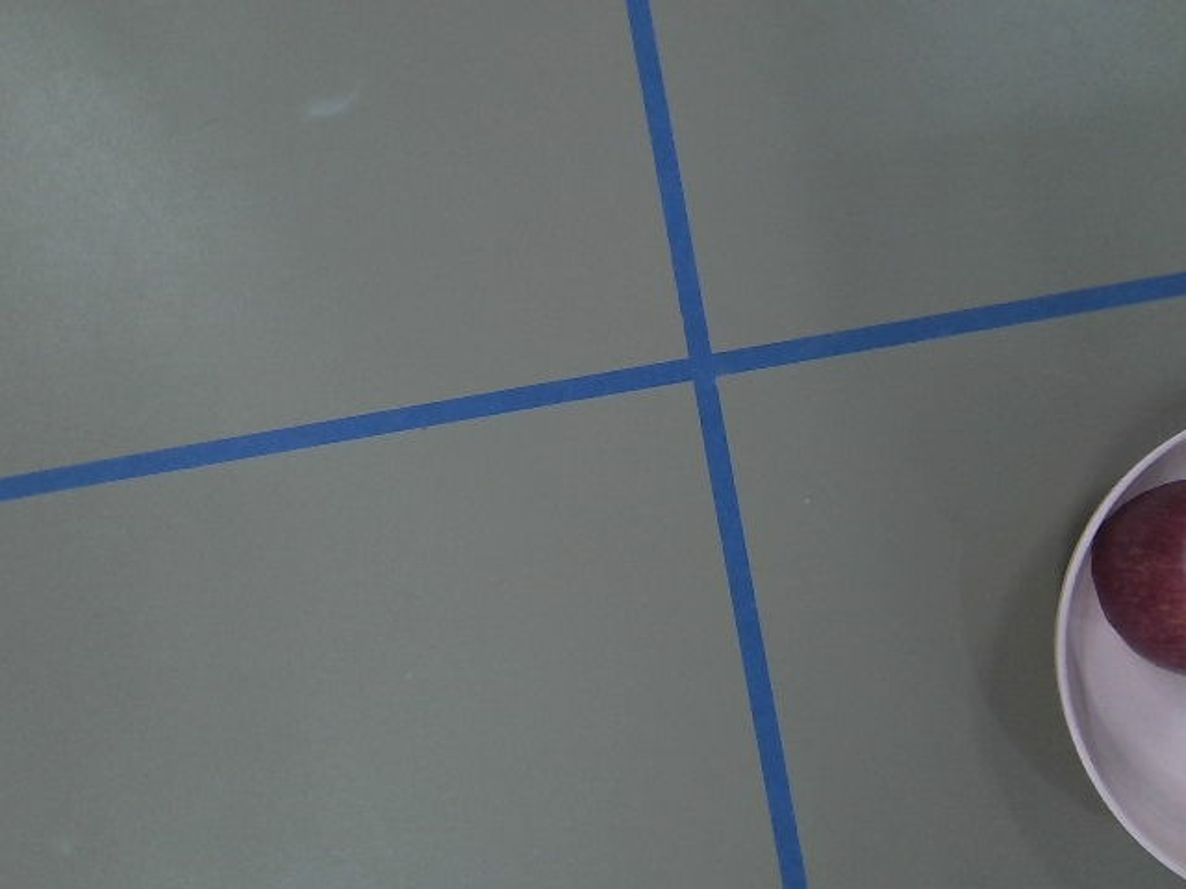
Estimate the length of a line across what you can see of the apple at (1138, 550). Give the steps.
True size ~ 6.1 cm
Edge pixels: (1138, 495), (1138, 652)
Size in the image = 652 - 495 = 157 px
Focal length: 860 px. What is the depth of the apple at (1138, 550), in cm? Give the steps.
Depth = focal length * true size / size in the image = 860 * 6.1 / 157 = 33.4 cm
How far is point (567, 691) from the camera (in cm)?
37.5
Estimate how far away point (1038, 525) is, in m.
0.372
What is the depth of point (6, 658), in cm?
38.4
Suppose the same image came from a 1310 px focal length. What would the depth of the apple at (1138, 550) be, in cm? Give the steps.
Depth = focal length * true size / size in the image = 1310 * 6.1 / 157 = 50.9 cm
